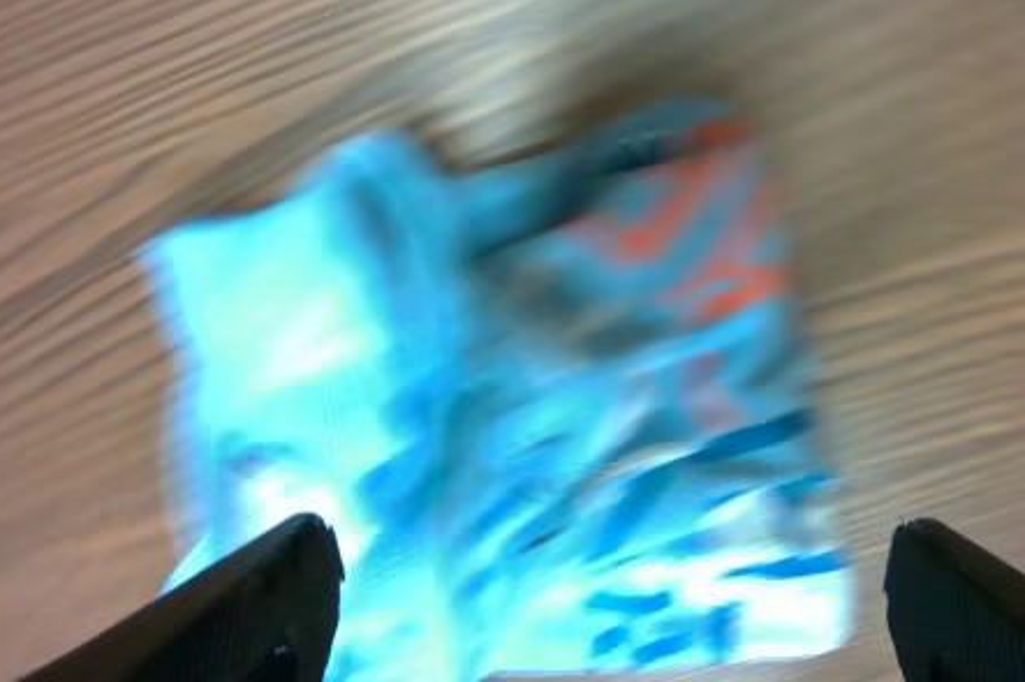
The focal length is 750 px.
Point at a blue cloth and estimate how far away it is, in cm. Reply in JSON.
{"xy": [491, 357], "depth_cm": 23.8}
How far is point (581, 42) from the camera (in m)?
0.23
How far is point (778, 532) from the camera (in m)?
0.25
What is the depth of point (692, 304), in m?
0.25
